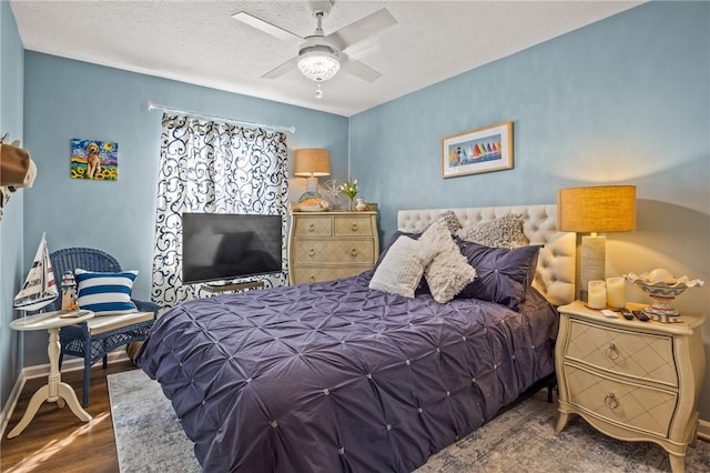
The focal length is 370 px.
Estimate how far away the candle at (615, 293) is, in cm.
219.5
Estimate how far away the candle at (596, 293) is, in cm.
220.3
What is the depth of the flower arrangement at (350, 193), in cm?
444.9
